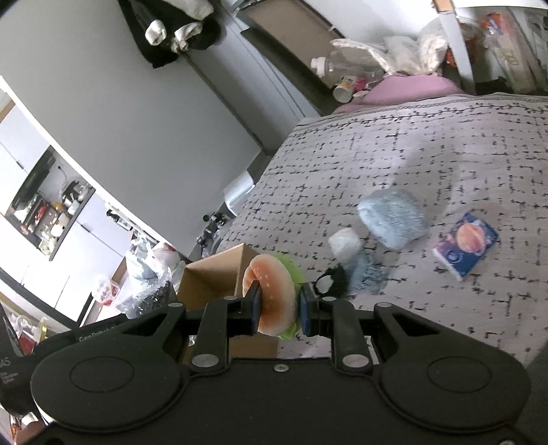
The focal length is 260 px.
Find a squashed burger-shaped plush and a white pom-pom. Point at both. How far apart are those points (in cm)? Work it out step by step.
Squashed burger-shaped plush: at (272, 298), depth ≈ 12.4 cm
White pom-pom: at (345, 242), depth ≈ 34.6 cm
Difference across the image ≈ 9.4 cm
Depth difference = 34.6 - 12.4 = 22.2 cm
Total distance = √(difference across the image² + depth difference²) = √(9.4² + 22.2²) = 24.1 cm
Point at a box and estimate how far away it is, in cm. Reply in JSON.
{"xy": [214, 277], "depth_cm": 44.3}
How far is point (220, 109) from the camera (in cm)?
149.4
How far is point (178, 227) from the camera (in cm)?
139.2
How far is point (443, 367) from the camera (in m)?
0.046
